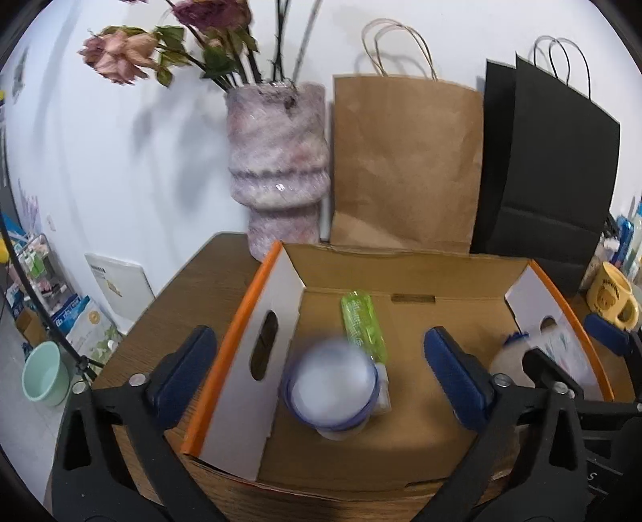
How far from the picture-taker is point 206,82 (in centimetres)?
30.7

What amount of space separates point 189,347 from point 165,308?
0.23 m

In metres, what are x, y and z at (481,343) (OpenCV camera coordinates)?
(0.176, 0.097, 0.215)

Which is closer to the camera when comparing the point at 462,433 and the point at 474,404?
the point at 474,404

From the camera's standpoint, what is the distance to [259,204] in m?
0.27

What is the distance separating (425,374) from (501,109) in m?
0.31

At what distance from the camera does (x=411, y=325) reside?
0.809ft

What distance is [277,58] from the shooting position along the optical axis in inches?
7.25

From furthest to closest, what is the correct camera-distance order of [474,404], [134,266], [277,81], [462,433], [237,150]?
1. [134,266]
2. [237,150]
3. [277,81]
4. [462,433]
5. [474,404]

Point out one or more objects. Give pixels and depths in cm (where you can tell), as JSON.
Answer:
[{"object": "blurred tape roll", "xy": [333, 386]}, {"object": "cardboard box", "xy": [401, 277], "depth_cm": 26.8}]

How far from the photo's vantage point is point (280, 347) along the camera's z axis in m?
0.21

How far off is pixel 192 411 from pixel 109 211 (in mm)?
631

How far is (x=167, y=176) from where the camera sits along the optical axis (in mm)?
410

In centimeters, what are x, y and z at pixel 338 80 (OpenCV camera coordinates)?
(2.3, -22.2, 25.9)

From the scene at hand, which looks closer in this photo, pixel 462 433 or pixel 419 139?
pixel 462 433

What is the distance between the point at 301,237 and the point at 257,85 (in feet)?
0.63

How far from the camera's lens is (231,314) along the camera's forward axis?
0.26 metres

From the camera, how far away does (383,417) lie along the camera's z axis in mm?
162
